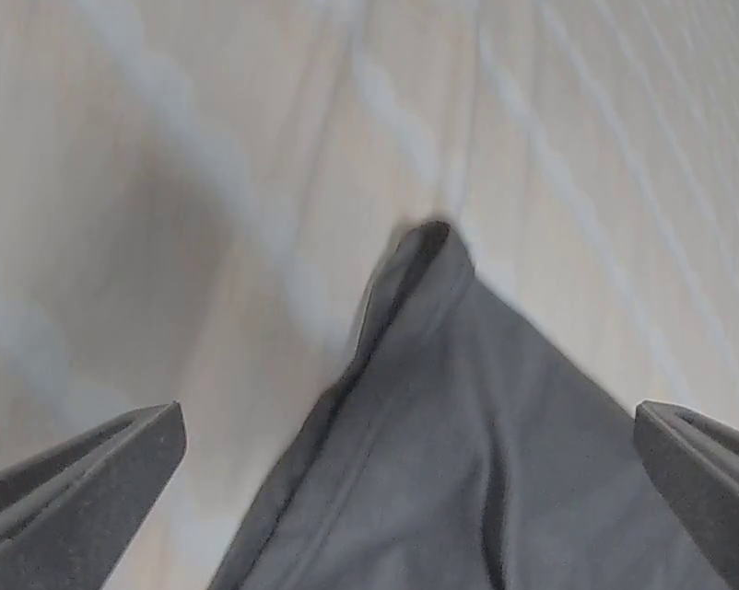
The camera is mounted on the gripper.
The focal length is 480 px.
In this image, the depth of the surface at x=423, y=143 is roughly 7.5 inches.
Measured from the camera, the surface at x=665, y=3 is 14.1 inches away.
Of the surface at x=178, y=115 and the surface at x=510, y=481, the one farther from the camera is the surface at x=510, y=481.
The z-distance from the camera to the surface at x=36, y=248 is 4.7 inches.
